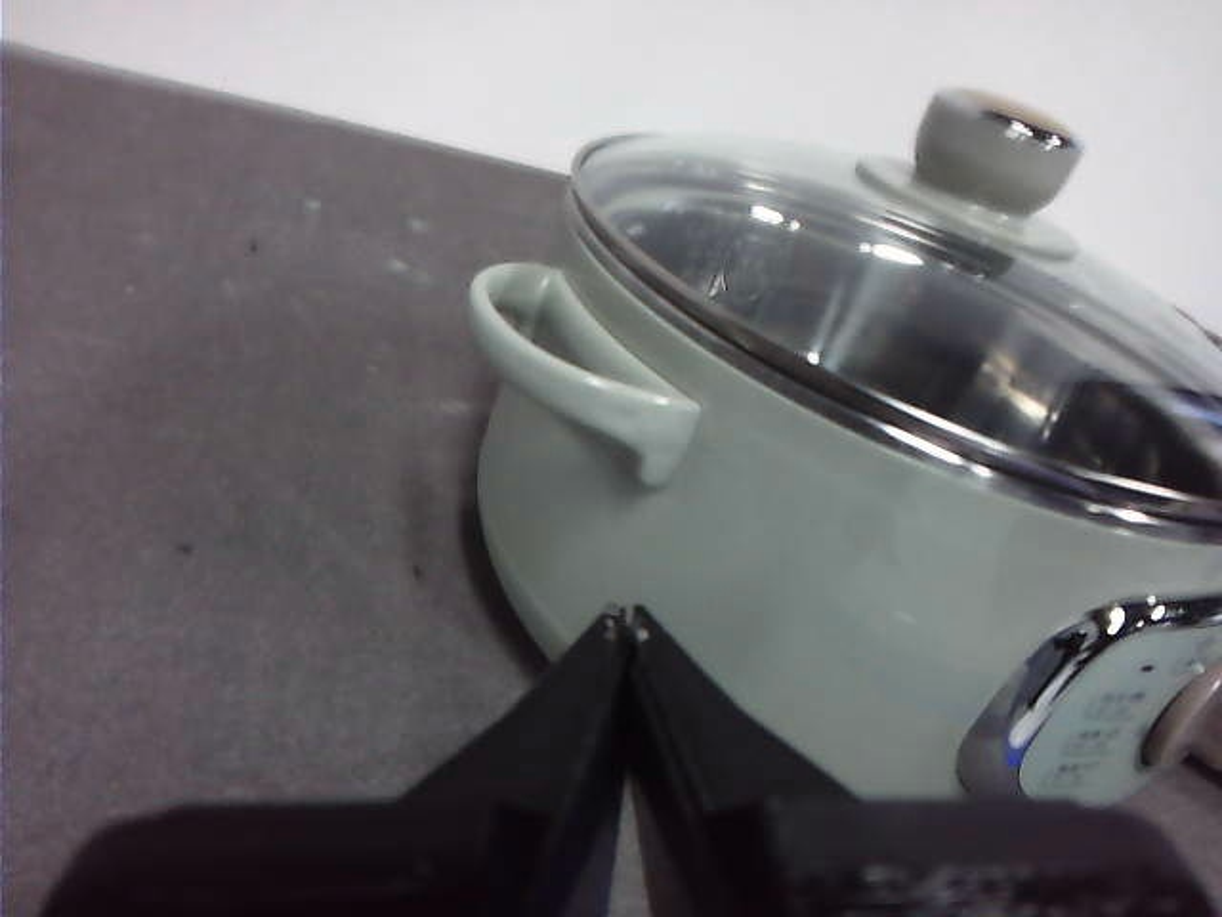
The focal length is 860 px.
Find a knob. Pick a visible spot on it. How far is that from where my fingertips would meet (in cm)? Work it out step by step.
Where the fingertips would meet: pixel (624, 634), depth ≈ 13.3 cm
Knob: pixel (990, 151), depth ≈ 23.8 cm
Forward = object depth - fingertip depth = 23.8 - 13.3 = 10.5 cm
Right of the fingertips ≈ 10.0 cm
Down from the fingertips ≈ -11.1 cm
Total distance = sqrt(forward^2 + right^2 + down^2) = sqrt(10.5^2 + 10.0^2 + (-11.1)^2) = 18.3 cm
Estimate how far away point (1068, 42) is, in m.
0.77
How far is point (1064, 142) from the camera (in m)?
0.24
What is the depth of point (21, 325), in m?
0.35
